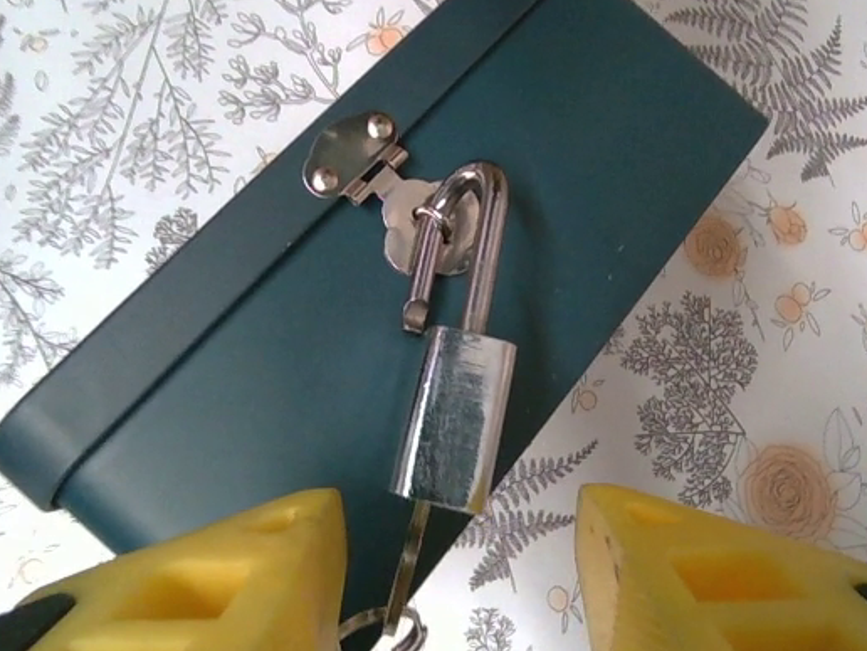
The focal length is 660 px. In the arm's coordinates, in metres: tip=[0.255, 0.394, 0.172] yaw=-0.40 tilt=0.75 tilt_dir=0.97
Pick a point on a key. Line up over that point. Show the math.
Key: pixel (404, 574)
Spot straight below the gripper: (449, 512)
Offset right in the picture ≈ -0.005 m
Offset up in the picture ≈ -0.012 m
Picture right, in the arm's axes = (cos(yaw), sin(yaw)) = (cos(-0.40), sin(-0.40)) = (0.921, -0.389)
Picture up, in the arm's axes = (-sin(yaw), cos(yaw)) = (0.389, 0.921)
Move = offset right × picture right + offset up × picture up = -0.005 × (0.921, -0.389) + (-0.012) × (0.389, 0.921) = (-0.009, -0.009) m
New position = tip + move = (0.255, 0.394) + (-0.009, -0.009) = (0.246, 0.385) m
Length of the move = √((-0.009)² + (-0.009)²) = 0.013 m
Already lined up (within 0.02 m)? 0.013 < 0.02, so yes
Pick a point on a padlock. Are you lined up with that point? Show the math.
Padlock: pixel (452, 411)
Spot straight below the gripper: (449, 512)
Offset right in the picture ≈ 0.001 m
Offset up in the picture ≈ 0.016 m
Picture right, in the arm's axes = (cos(yaw), sin(yaw)) = (cos(-0.40), sin(-0.40)) = (0.921, -0.389)
Picture up, in the arm's axes = (-sin(yaw), cos(yaw)) = (0.389, 0.921)
Move = offset right × picture right + offset up × picture up = 0.001 × (0.921, -0.389) + 0.016 × (0.389, 0.921) = (0.007, 0.014) m
New position = tip + move = (0.255, 0.394) + (0.007, 0.014) = (0.262, 0.408) m
Length of the move = √(0.007² + 0.014²) = 0.016 m
Lined up (within 0.02 m)? 0.016 < 0.02, so yes
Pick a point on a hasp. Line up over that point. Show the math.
Hasp: pixel (352, 153)
Spot straight below the gripper: (449, 512)
Offset right in the picture ≈ -0.016 m
Offset up in the picture ≈ 0.067 m
Picture right, in the arm's axes = (cos(yaw), sin(yaw)) = (cos(-0.40), sin(-0.40)) = (0.921, -0.389)
Picture up, in the arm's axes = (-sin(yaw), cos(yaw)) = (0.389, 0.921)
Move = offset right × picture right + offset up × picture up = -0.016 × (0.921, -0.389) + 0.067 × (0.389, 0.921) = (0.011, 0.068) m
New position = tip + move = (0.255, 0.394) + (0.011, 0.068) = (0.266, 0.462) m
Length of the move = √(0.011² + 0.068²) = 0.069 m
Already lined up (within 0.02 m)? 0.069 ≥ 0.02, so no
